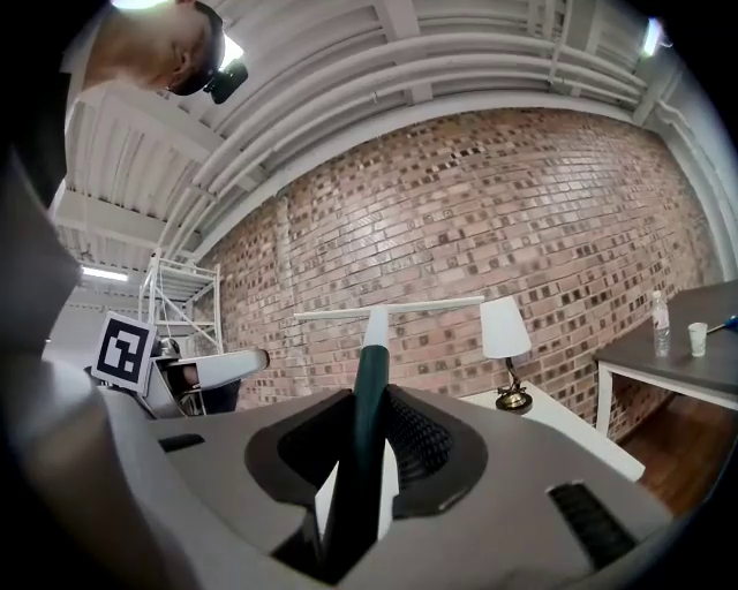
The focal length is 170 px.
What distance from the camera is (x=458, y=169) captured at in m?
0.760

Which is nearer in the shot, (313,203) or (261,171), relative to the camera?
(313,203)

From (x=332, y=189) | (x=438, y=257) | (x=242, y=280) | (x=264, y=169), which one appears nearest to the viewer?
(x=438, y=257)

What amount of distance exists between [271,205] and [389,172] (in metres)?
0.964

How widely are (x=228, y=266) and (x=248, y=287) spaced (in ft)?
1.445

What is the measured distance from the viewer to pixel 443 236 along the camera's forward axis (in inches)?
29.66

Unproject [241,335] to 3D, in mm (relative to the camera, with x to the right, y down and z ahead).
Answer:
(-999, 305, 1145)

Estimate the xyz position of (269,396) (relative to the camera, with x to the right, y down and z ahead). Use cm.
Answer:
(-69.7, 68.8, 99.3)

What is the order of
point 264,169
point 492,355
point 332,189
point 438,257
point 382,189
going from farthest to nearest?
point 264,169 > point 332,189 > point 382,189 > point 438,257 > point 492,355

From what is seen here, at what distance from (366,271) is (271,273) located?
0.695m

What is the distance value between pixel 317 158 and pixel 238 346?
1.594 m

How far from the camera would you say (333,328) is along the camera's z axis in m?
0.882

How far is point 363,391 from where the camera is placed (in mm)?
101

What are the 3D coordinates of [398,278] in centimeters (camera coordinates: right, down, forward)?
(12.6, -8.4, 80.2)

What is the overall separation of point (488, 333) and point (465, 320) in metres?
0.204

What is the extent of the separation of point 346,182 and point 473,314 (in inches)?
40.71

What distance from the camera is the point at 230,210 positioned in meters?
1.470

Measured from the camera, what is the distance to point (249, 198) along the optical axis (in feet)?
4.427

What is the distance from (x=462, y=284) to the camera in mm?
703

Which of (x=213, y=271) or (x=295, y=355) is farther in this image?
(x=213, y=271)

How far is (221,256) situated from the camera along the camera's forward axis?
1.397 metres

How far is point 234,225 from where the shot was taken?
1381mm

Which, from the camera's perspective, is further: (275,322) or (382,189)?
(275,322)
